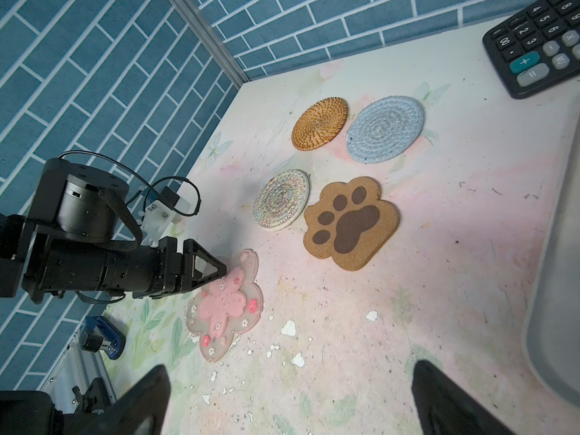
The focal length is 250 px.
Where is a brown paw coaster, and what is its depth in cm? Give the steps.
Location: (352, 221)
Edges: (316, 257), (379, 187)
Apparent size = sqrt((379 - 316)**2 + (257 - 187)**2) = 94 px
Real size ~ 11.5 cm
Depth = focal length * real size / apparent size = 250 * 11.5 / 94 = 30.6 cm
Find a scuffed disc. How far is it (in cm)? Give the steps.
Location: (280, 202)
Edges: (258, 223), (306, 175)
Apparent size = sqrt((306 - 258)**2 + (223 - 175)**2) = 68 px
Real size ~ 10.7 cm
Depth = focal length * real size / apparent size = 250 * 10.7 / 68 = 39.3 cm
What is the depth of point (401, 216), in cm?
28.8
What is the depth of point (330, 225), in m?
0.33
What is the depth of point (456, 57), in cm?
34.2
